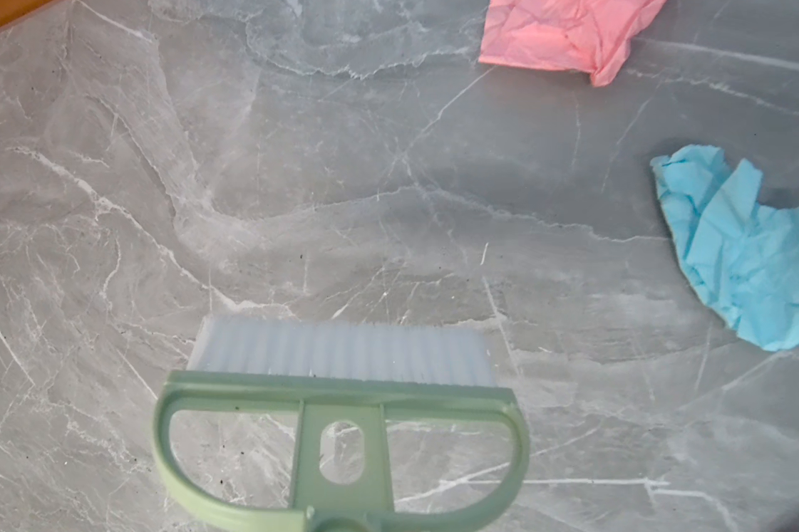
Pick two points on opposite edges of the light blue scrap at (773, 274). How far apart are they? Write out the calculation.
True size ≈ 7.4 cm
Opposite edges: (738, 164), (796, 345)
Size in the image = sqrt((796 - 738)^2 + (345 - 164)^2) = 190 px
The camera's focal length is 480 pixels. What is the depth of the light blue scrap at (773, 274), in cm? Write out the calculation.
Depth = focal length * true size / size in the image = 480 * 7.4 / 190 = 18.7 cm
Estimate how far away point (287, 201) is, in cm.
30.6
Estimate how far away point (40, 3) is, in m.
0.48
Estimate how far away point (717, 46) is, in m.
0.23
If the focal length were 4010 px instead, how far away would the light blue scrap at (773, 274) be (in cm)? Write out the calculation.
Depth = focal length * true size / size in the image = 4010 * 7.4 / 190 = 156.2 cm
